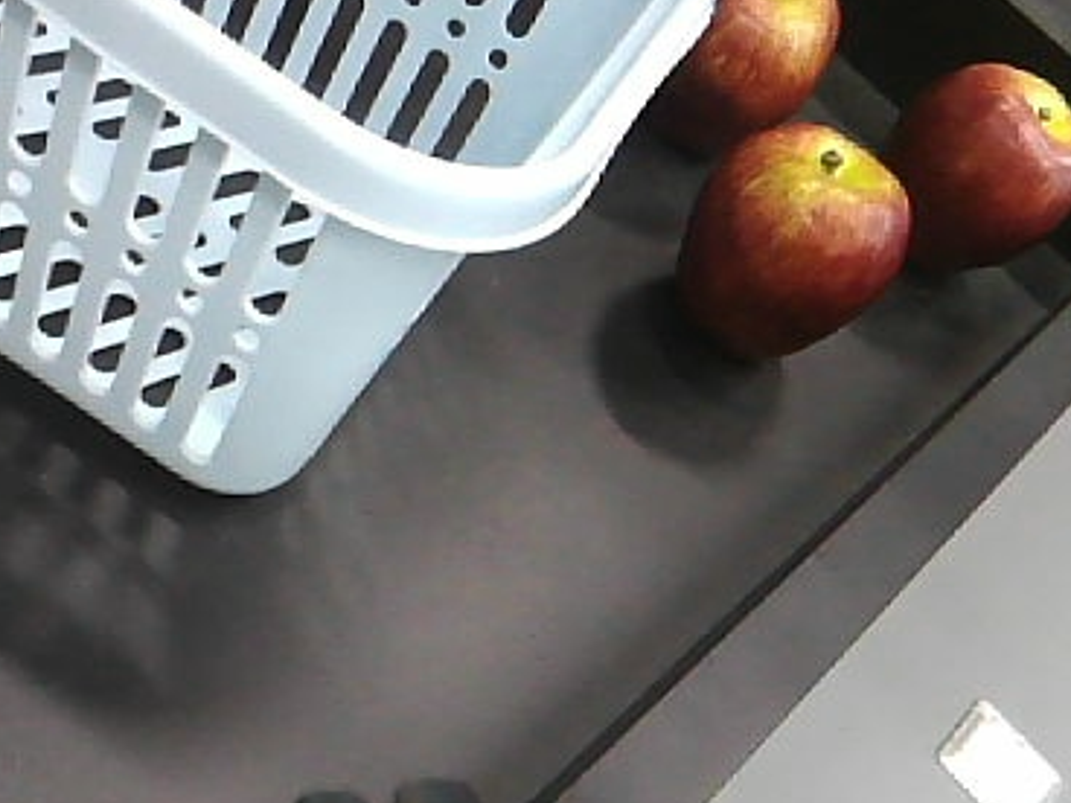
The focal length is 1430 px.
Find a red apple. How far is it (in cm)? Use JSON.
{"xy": [798, 237], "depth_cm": 47.9}
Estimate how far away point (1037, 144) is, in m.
0.557
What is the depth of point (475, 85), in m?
0.467
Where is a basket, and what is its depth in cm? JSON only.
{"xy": [176, 240], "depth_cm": 32.8}
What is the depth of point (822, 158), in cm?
48.9
